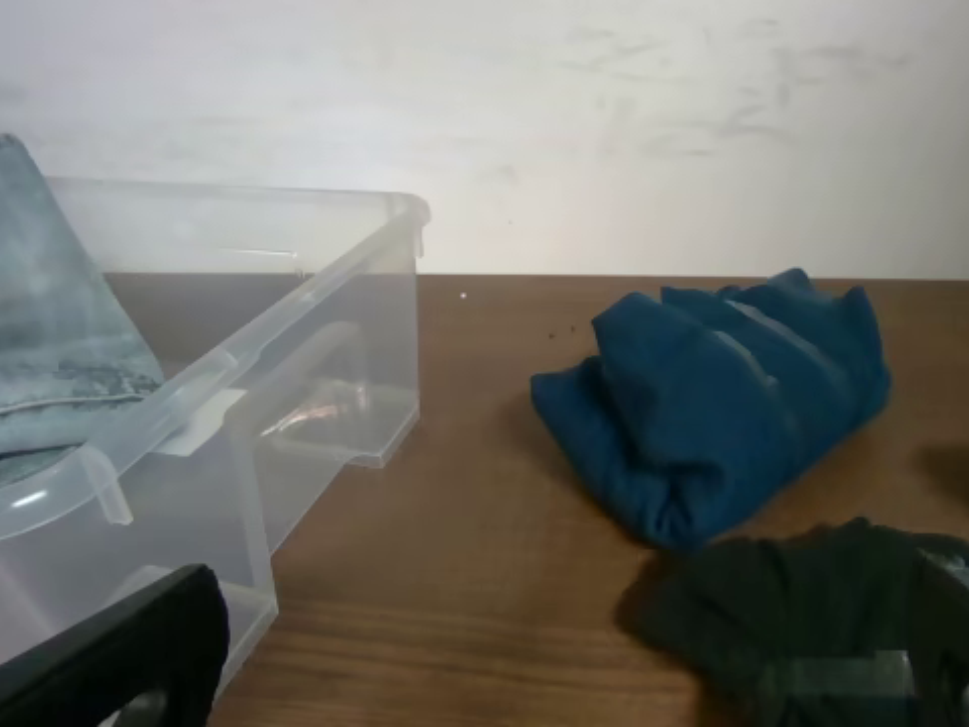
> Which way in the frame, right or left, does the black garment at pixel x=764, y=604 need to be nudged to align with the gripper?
left
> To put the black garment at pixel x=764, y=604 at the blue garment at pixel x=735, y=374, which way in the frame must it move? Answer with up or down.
up
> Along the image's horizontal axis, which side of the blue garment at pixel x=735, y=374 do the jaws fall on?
left
